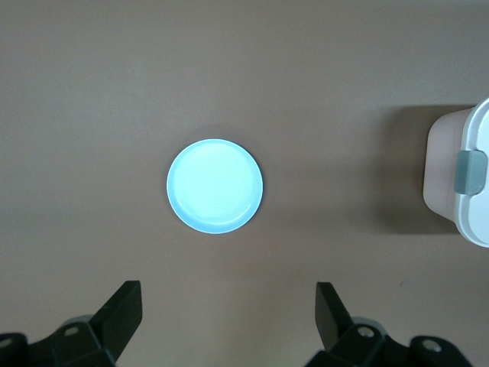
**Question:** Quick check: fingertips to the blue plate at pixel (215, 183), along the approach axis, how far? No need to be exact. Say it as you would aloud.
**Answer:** Four hundred thirty millimetres

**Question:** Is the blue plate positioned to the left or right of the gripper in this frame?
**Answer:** Left

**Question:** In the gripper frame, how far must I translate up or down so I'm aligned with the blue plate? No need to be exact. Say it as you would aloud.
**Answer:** Up by thirty-two millimetres

